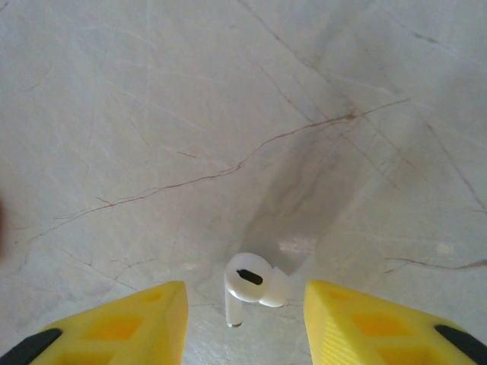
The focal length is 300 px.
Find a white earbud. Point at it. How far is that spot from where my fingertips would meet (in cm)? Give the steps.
Where the fingertips would meet: at (244, 296), depth ≈ 9.3 cm
White earbud: at (253, 281), depth ≈ 10.7 cm
Forward = object depth - fingertip depth = 10.7 - 9.3 = 1.4 cm
Right of the fingertips ≈ 0.3 cm
Down from the fingertips ≈ 0.0 cm
Total distance = √(forward² + right² + down²) = √(1.4² + 0.3² + 0.0²) = 1.4 cm
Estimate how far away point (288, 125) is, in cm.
8.6
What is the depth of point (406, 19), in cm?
6.8
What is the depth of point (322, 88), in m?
0.080
